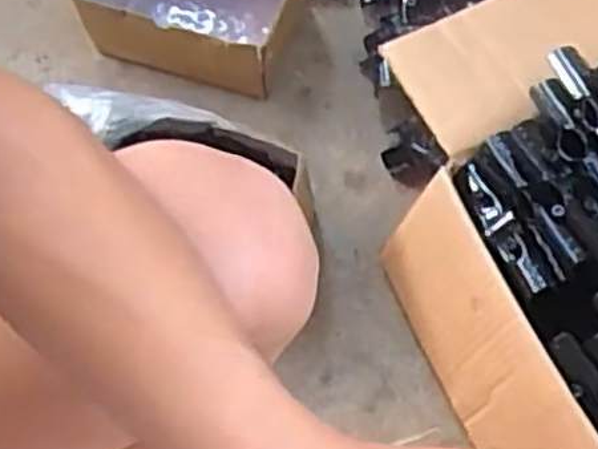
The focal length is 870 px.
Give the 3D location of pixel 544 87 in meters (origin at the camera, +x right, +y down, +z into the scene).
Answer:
(0.202, -0.113, 0.707)

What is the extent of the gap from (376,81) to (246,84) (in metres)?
0.135

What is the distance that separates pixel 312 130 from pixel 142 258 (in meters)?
0.606

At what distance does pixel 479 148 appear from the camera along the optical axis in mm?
718

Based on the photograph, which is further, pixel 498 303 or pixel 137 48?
pixel 137 48

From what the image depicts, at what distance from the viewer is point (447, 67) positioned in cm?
75.4

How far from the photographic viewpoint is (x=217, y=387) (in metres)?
0.272

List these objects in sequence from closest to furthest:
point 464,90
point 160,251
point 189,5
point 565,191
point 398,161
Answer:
1. point 160,251
2. point 565,191
3. point 464,90
4. point 398,161
5. point 189,5

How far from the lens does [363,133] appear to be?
0.888 meters

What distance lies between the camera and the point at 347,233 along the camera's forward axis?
2.781 feet

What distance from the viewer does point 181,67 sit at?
2.989 feet

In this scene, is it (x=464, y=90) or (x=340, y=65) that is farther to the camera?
(x=340, y=65)

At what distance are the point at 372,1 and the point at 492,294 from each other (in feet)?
1.314

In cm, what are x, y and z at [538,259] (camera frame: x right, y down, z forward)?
(18.8, 2.8, 67.7)

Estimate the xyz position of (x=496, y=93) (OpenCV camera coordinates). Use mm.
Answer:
(167, -111, 726)

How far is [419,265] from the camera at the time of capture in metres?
0.752

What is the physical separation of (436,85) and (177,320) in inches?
20.04

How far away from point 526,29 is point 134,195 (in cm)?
50.0

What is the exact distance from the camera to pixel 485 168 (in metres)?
0.714

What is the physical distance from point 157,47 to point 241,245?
0.557m

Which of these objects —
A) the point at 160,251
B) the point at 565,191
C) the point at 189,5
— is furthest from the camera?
the point at 189,5

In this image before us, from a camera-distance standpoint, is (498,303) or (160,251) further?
(498,303)

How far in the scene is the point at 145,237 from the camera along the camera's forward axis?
1.055ft
